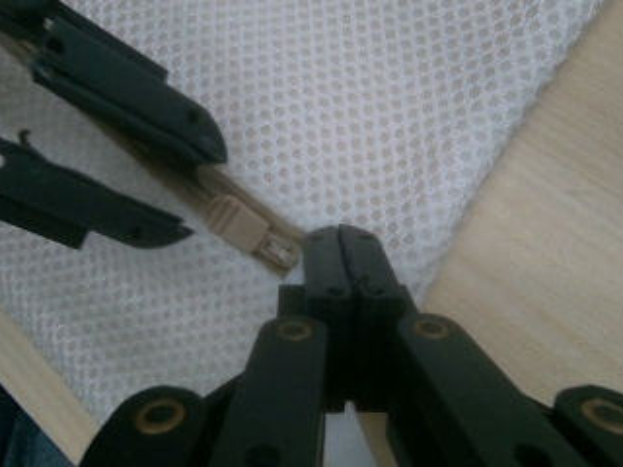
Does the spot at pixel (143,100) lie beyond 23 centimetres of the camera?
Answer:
no
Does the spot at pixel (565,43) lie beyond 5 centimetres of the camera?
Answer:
yes
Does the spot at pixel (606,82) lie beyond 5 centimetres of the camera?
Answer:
yes
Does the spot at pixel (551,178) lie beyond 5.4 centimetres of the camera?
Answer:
yes
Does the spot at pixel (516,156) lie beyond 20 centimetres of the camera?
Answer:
no
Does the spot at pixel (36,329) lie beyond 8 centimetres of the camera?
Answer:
yes
